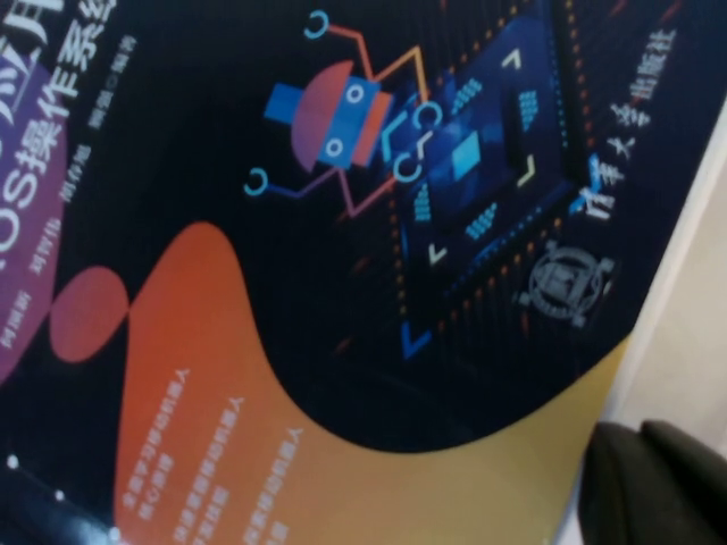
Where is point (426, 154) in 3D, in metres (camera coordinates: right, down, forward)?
(0.012, -0.025, 0.131)

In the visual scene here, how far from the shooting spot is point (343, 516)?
0.13 meters

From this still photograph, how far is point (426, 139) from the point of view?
0.13 metres

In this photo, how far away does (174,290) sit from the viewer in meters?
0.15

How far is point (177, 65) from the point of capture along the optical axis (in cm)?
15.6

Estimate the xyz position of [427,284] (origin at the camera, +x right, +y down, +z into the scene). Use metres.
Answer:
(0.012, -0.001, 0.129)

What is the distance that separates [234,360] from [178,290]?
21mm

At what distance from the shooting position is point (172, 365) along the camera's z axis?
147 mm

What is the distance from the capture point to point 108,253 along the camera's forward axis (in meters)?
0.16

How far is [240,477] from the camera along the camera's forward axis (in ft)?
0.46

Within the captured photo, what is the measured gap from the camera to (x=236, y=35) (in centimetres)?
15.1

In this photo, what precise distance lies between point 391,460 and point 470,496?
0.02m

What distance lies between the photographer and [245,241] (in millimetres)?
145

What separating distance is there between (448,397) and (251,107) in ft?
0.24

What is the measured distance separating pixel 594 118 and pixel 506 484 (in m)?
0.07

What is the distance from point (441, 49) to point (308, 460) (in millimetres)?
83

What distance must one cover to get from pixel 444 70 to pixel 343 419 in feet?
0.23

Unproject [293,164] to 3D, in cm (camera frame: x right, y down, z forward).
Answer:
(-1.4, -2.5, 14.2)
